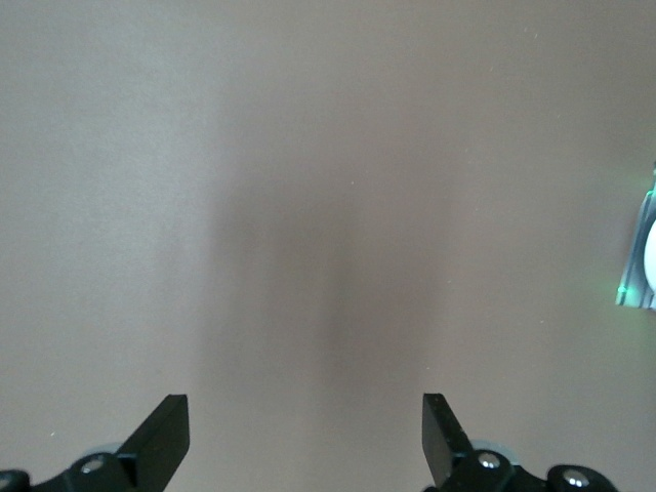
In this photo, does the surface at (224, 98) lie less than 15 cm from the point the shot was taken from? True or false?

False

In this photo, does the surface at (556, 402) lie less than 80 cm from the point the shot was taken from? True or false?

True

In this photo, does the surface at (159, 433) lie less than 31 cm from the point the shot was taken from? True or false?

True

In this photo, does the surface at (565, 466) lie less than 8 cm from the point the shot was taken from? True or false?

False

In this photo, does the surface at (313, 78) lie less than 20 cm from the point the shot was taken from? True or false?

False

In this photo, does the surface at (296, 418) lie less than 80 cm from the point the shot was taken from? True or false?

True

